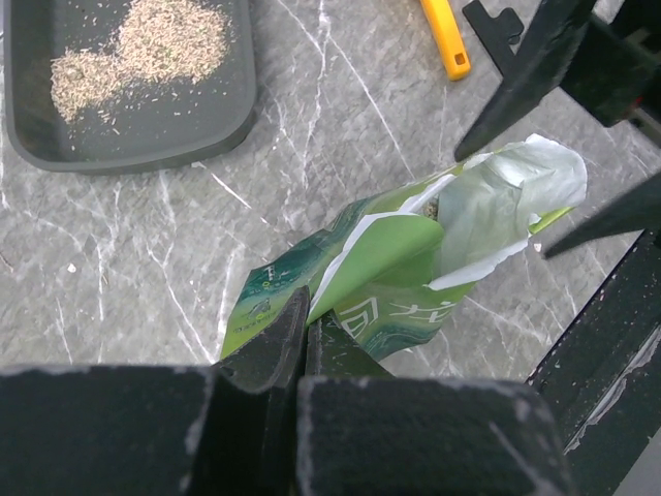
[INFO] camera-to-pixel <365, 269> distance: 12 cm
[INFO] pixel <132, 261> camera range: 44 cm
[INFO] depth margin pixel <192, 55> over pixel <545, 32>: 28 cm
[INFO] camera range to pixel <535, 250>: 42 cm
